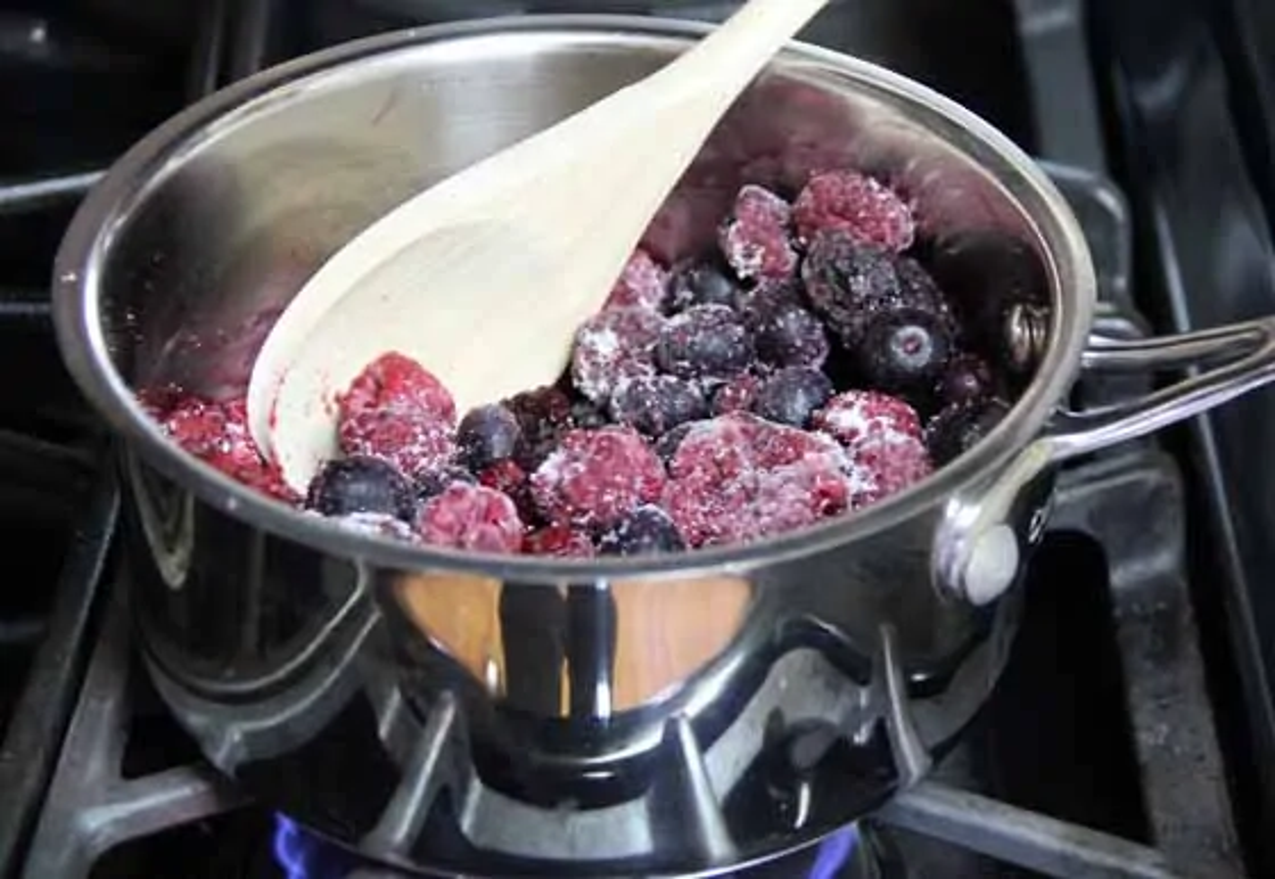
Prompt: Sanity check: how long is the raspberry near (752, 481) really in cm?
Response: 2.9 cm.

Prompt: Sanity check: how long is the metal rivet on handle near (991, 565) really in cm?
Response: 1.2 cm.

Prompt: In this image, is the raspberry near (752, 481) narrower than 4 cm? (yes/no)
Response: Yes.

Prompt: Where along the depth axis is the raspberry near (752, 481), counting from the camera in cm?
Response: 56.1 cm.

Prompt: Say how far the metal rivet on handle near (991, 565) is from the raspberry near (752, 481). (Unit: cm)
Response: 5.6 cm.

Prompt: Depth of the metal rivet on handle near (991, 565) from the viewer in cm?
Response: 51.8 cm.

